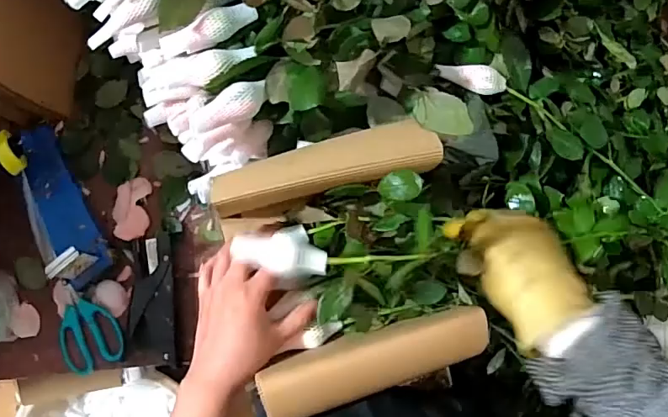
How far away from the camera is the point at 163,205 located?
60.9 centimetres

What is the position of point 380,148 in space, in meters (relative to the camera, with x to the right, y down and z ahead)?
(0.041, -0.056, 0.473)

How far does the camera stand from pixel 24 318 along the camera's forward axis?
56.0 centimetres

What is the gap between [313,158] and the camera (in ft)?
1.54

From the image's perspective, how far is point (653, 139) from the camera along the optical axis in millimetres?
610

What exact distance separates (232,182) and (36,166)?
12.37 inches

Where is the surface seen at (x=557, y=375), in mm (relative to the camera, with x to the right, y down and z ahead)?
(173, 127, 360)

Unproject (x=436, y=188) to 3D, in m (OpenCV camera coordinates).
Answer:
(0.111, -0.022, 0.562)

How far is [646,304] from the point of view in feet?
1.90

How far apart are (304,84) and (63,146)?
1.153 feet

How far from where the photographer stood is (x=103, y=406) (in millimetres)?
1121

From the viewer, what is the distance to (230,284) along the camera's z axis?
46.4 cm

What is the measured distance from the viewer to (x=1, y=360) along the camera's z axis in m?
0.55

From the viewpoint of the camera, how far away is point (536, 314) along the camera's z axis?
377mm

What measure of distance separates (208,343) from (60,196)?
297 millimetres
